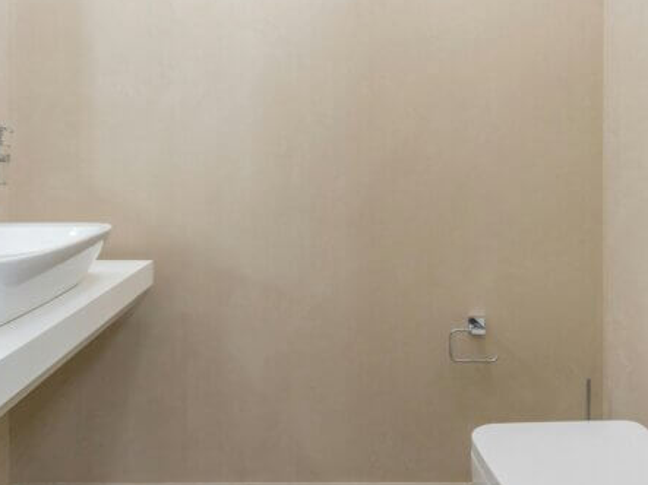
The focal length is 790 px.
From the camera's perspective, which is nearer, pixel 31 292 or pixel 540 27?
pixel 31 292

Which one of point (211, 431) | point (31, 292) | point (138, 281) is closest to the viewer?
point (31, 292)

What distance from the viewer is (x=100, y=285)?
5.64ft

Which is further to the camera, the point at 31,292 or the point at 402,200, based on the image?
the point at 402,200

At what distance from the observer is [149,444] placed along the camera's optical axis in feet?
7.57

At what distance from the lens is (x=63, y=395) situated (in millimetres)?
2287

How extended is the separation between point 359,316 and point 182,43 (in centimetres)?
93

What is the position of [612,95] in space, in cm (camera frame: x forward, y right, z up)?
(217, 80, 41)

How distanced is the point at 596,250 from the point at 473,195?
0.38 meters

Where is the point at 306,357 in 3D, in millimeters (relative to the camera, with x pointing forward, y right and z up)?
(2289, -52, -322)

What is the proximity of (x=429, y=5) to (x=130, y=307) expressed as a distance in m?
1.20

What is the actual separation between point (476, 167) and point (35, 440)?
1480 mm

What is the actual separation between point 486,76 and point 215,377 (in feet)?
3.79

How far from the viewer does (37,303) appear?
1.43 meters

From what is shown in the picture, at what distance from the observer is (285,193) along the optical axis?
2236 mm

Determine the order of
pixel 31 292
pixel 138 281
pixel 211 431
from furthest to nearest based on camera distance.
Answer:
1. pixel 211 431
2. pixel 138 281
3. pixel 31 292

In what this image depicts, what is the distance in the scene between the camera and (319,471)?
2.32 metres

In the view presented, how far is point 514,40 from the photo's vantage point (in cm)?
220

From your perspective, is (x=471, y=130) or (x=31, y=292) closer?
(x=31, y=292)

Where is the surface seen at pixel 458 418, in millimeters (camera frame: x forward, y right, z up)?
(2311, 381, -495)

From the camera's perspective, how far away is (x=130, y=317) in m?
2.28

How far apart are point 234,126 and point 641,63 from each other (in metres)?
1.09

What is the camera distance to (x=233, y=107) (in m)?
2.20
